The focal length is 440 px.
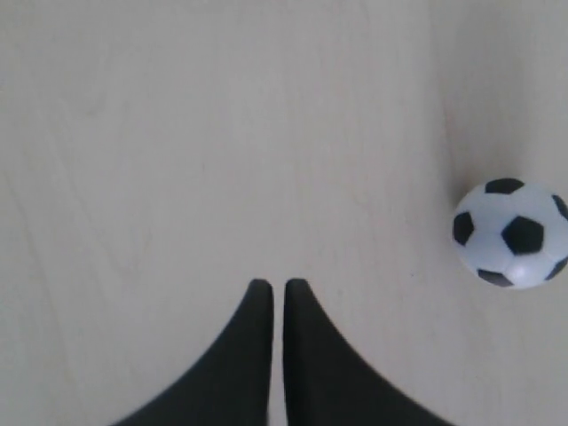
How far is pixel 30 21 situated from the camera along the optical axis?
0.15 metres

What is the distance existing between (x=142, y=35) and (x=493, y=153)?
13.1 centimetres

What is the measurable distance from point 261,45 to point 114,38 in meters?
0.05

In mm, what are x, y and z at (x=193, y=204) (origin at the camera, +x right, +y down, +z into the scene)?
(-33, 3, 163)

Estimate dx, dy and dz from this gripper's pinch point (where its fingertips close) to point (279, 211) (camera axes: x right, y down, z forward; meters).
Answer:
(-0.001, -0.026, 0.043)

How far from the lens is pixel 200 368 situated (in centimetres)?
7.5

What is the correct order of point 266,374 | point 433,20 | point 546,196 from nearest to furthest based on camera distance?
point 266,374, point 546,196, point 433,20

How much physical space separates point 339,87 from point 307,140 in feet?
0.07

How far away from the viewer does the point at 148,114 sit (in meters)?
0.16

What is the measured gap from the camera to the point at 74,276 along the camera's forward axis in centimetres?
16.9

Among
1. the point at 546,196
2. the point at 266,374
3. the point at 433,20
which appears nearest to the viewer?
the point at 266,374

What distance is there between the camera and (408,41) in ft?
0.50

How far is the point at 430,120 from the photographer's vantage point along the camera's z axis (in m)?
0.16

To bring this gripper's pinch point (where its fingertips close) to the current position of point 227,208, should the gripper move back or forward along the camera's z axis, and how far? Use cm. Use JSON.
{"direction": "forward", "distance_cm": 4.3}

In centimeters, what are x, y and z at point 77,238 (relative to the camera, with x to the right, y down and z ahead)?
(-7.8, 1.6, 16.7)

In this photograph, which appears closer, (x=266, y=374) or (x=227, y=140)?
(x=266, y=374)

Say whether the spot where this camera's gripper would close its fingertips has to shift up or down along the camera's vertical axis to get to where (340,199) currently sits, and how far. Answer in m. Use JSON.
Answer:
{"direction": "up", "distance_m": 0.030}

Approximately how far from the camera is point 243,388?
0.224 feet

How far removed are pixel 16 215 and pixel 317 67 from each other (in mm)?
124

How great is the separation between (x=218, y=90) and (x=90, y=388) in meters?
0.13

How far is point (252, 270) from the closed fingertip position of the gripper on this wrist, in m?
0.05

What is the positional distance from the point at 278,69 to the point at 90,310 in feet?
0.38

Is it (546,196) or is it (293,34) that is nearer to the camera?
(546,196)

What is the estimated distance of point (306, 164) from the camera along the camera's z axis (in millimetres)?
160

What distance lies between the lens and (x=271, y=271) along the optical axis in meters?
0.17

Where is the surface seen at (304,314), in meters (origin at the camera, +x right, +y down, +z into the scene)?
(0.005, 0.026, 0.096)

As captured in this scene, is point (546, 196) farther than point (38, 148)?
No
